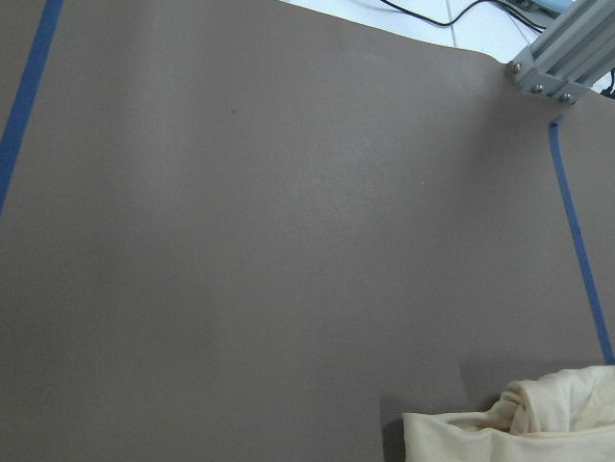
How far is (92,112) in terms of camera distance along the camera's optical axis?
0.937 ft

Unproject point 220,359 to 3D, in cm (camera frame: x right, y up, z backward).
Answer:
(-4.6, -6.7, -25.2)

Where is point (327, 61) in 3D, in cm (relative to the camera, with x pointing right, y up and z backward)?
(1.5, 12.8, -36.9)

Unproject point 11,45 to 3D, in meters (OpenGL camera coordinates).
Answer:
(-0.175, 0.110, -0.286)

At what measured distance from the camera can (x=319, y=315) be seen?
282 mm

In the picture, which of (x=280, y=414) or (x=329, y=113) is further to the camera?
(x=329, y=113)

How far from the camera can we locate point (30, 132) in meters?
0.268

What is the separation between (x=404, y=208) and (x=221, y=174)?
128 millimetres

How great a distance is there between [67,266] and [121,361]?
56mm

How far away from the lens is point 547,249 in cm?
36.7

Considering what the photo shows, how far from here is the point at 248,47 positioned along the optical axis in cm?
34.8

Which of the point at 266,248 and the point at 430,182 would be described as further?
the point at 430,182

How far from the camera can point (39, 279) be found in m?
0.238

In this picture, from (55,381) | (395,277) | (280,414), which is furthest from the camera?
(395,277)

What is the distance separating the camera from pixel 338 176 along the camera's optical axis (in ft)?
1.077

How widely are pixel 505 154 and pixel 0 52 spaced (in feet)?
1.183

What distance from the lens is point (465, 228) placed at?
34.7 centimetres

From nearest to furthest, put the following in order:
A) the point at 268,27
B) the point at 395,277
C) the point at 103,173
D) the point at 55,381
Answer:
the point at 55,381
the point at 103,173
the point at 395,277
the point at 268,27

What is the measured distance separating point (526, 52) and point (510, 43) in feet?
0.865

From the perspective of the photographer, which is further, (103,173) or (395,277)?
(395,277)

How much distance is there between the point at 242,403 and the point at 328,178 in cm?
15.3

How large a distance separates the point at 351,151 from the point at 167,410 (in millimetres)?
205

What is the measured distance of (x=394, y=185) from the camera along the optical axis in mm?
342
